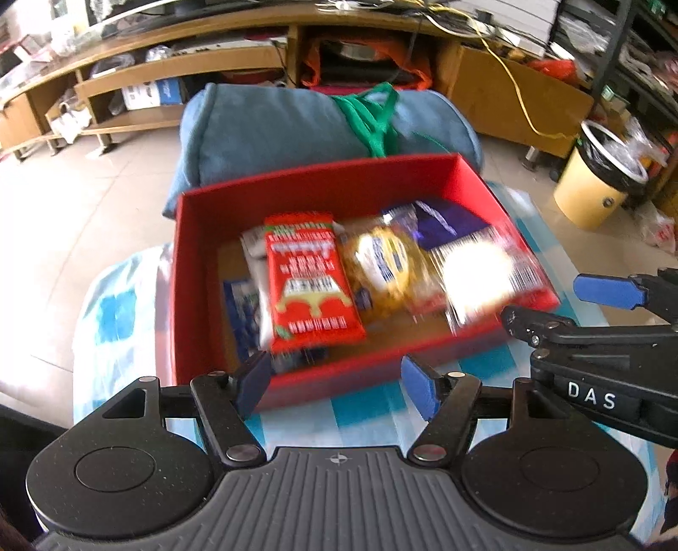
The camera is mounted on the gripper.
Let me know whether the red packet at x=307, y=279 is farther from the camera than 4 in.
Yes
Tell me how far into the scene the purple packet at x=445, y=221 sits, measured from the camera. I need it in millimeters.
284 mm
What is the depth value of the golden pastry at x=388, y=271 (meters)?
0.24 m
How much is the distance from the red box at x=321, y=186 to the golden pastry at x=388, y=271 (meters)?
0.11 m
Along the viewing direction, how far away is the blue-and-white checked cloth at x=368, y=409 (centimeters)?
23 cm
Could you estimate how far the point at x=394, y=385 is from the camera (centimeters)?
24 cm
